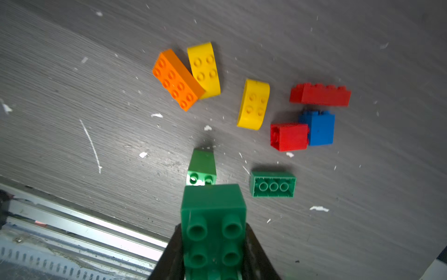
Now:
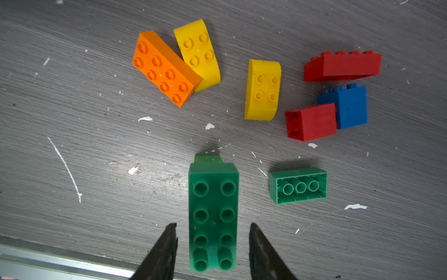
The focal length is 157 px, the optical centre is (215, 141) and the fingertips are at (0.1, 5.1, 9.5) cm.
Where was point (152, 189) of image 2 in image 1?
[157, 171]
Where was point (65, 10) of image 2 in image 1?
[103, 21]
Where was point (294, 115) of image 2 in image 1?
[276, 129]
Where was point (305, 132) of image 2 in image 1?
[281, 145]
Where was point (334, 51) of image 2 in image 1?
[314, 83]
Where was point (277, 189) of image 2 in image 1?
[254, 185]
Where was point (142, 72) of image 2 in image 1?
[159, 80]
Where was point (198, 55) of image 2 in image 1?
[204, 73]
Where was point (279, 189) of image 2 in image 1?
[256, 185]
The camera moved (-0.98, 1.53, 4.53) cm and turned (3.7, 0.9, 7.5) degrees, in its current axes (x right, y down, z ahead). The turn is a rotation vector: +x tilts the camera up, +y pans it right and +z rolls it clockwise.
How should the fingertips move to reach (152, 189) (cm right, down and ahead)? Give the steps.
Match in image 1: (157, 171)
Lens distortion: small
With the camera's turn undone = (157, 171) rotated by (-3.7, -0.9, -7.5) degrees = (158, 190)
Parallax in x = 158 - 152 = 6 px, too small to triangulate
Depth: about 19.4 cm
Right of the camera: about -7.8 cm
Down from the camera: about 5.5 cm
Offset = (right, down, depth) - fingertips = (-7.8, 5.5, 19.4) - (0.1, 5.1, 9.5) = (-7.9, 0.4, 9.9) cm
Is that point where the fingertips would close? no
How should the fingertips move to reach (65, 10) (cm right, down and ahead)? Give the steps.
Match in image 1: (103, 21)
Lens distortion: small
With the camera's turn undone = (103, 21) rotated by (-3.7, -0.9, -7.5) degrees = (90, 50)
Parallax in y = 50 - 10 = 40 px
Pixels from centre = 50 - 141 = -91 px
Depth = (focal length * move down - pixels from centre * move ahead) / parallax = (157 * 1.53 - (-91) * 4.53) / 40 = (240.21 - (-412.23)) / 40 = 652.44 / 40 = 16.3 cm
Right of the camera: about -15.6 cm
Down from the camera: about -12.8 cm
Offset = (right, down, depth) - fingertips = (-15.6, -12.8, 16.3) - (0.1, 5.1, 9.5) = (-15.7, -17.9, 6.8) cm
Is that point where the fingertips would close? no
